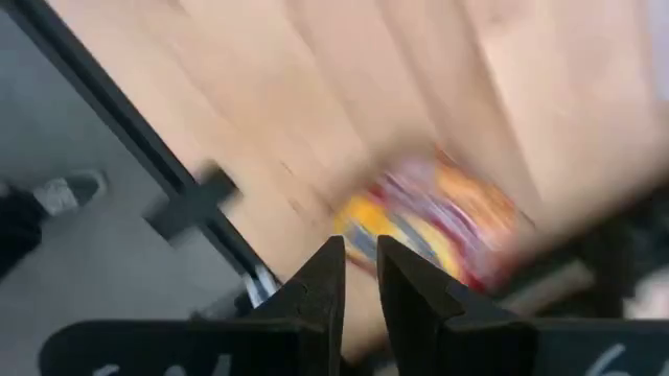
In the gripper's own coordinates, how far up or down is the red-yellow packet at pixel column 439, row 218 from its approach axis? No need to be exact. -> down 3 centimetres
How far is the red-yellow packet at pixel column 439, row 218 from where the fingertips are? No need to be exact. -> 10 centimetres
